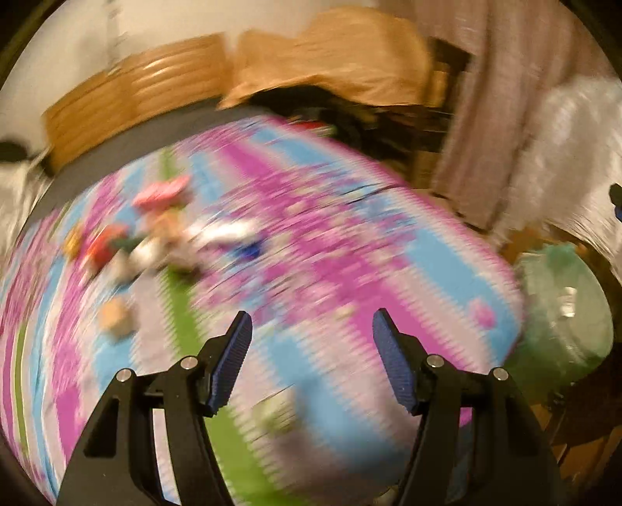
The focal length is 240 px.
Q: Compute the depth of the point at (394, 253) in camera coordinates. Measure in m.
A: 0.306 metres
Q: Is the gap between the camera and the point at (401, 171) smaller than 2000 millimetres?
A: Yes
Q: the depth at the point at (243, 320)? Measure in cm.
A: 10.3 centimetres
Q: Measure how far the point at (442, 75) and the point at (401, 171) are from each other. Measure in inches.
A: 28.1 inches
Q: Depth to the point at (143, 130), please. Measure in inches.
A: 38.8 inches
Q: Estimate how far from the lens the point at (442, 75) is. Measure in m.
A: 0.855 metres
